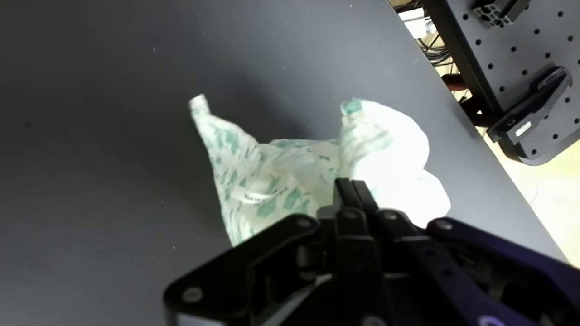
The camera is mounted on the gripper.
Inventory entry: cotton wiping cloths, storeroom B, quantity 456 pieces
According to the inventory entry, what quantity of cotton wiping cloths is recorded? 456 pieces
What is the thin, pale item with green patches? A piece of cloth
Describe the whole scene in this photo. A black gripper reaches in from the bottom edge over a pale, green-patterned cloth on a dark, flat surface. In the upper right corner is a dark panel dotted with holes, with black fittings attached. Some cables and a light floor show beyond the edge of the surface.
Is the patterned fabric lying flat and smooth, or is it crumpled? It is crumpled, with parts of it bunched up.
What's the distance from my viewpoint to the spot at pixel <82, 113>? 340 millimetres.
